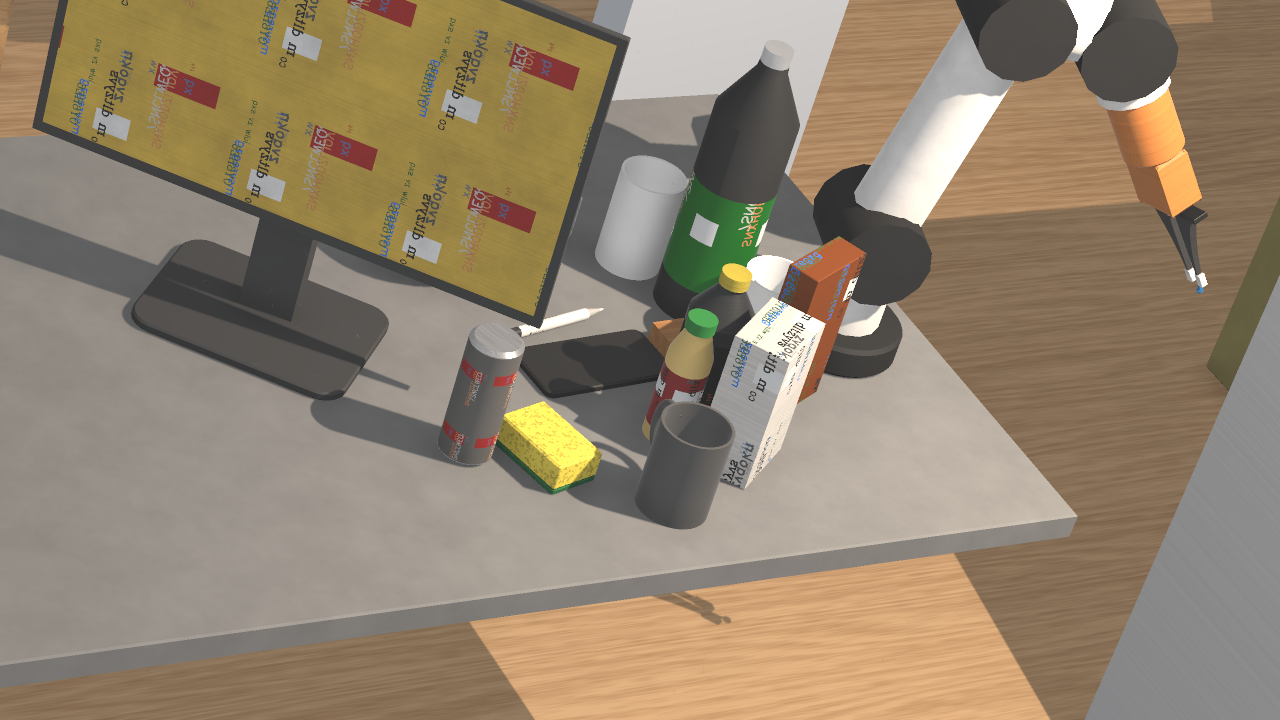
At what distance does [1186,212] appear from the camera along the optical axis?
390.1 cm

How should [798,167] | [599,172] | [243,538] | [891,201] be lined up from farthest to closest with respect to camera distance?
[798,167]
[599,172]
[891,201]
[243,538]

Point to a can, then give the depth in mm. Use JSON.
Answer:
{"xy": [481, 394], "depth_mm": 3554}

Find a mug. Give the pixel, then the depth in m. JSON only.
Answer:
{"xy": [683, 463], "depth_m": 3.570}

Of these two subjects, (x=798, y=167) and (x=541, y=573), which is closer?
(x=541, y=573)

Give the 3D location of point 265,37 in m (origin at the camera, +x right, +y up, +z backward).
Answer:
(-0.345, 0.297, -3.537)

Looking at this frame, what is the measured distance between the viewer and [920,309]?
5.37 meters

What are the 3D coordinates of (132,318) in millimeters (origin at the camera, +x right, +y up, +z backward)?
(-482, 39, -3648)

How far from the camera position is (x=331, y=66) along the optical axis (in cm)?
353.3

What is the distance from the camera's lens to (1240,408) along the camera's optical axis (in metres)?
4.33

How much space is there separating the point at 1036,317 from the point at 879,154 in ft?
5.43

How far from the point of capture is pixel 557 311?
12.648 ft

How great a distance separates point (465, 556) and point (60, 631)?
40.9 cm

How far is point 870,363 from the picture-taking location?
389.2cm

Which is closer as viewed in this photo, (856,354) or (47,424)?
(47,424)

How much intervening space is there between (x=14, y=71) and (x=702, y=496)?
1956 mm

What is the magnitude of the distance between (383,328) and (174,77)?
331 millimetres

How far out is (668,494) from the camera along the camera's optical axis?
3.59m

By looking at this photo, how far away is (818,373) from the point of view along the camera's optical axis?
12.590ft
